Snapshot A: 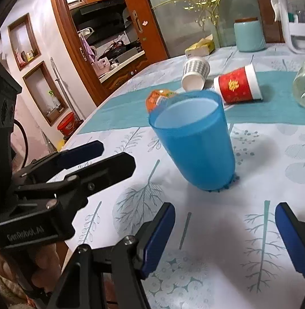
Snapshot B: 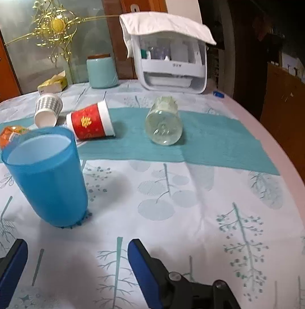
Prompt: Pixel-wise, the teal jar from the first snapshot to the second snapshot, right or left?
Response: Left

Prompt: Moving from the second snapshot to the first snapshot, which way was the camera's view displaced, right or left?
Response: Left

